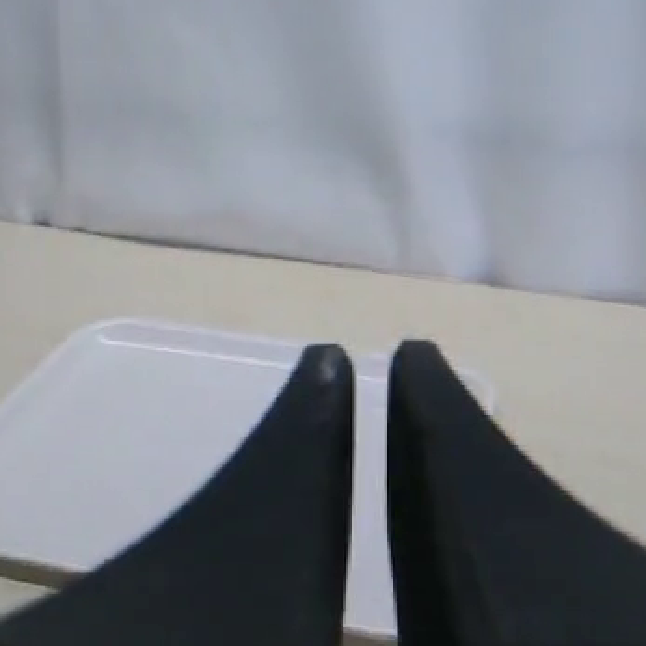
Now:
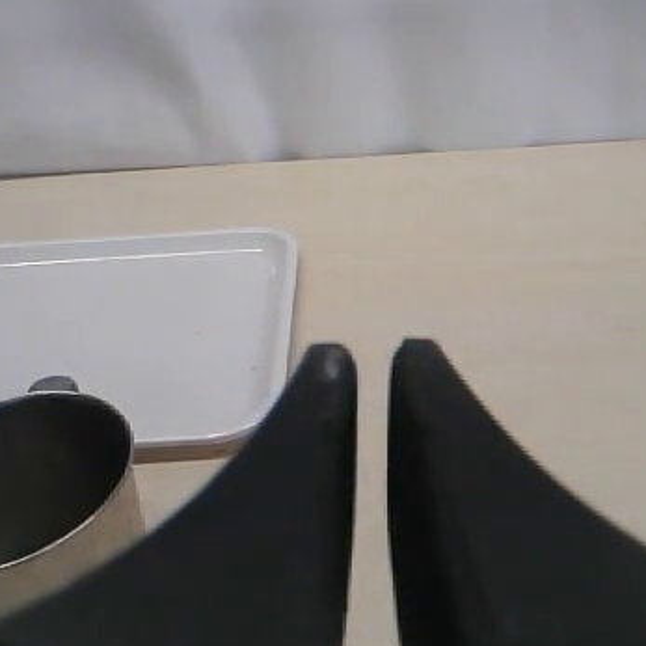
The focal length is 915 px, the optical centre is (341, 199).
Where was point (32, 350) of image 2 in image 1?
[199, 460]
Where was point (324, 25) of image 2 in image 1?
[559, 153]
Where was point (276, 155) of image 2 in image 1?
[479, 277]
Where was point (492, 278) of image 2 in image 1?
out of view
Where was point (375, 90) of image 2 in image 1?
[602, 229]
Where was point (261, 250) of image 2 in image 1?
hidden
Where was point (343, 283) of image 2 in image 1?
[539, 456]
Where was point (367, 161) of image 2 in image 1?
[579, 302]
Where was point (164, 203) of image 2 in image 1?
[355, 311]
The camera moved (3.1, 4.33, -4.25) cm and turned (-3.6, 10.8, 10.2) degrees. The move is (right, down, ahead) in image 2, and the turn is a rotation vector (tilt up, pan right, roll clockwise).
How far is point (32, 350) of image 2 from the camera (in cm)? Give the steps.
Match in image 1: (199, 460)
Lens distortion: small
Without the rotation = (199, 460) rotated by (3.6, -10.8, -10.2) degrees = (66, 446)
Parallax in y = 446 − 350 = 96 px
Pixels from centre = 446 − 199 = 247 px
Depth = (focal length × move down − pixels from centre × move ahead) / parallax = (915 × 4.33 − 247 × (-4.25)) / 96 = (3961.95 − (-1049.75)) / 96 = 5011.7 / 96 = 52.2 cm
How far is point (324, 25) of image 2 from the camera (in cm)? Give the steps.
Match in image 1: (559, 153)
Lens distortion: small
Without the rotation = (559, 153) rotated by (3.6, -10.8, -10.2) degrees = (368, 75)
Parallax in y = 75 − 25 = 50 px
Pixels from centre = 75 − 199 = -124 px
Depth = (focal length × move down − pixels from centre × move ahead) / parallax = (915 × 4.33 − (-124) × (-4.25)) / 50 = (3961.95 − 527) / 50 = 3434.95 / 50 = 68.7 cm
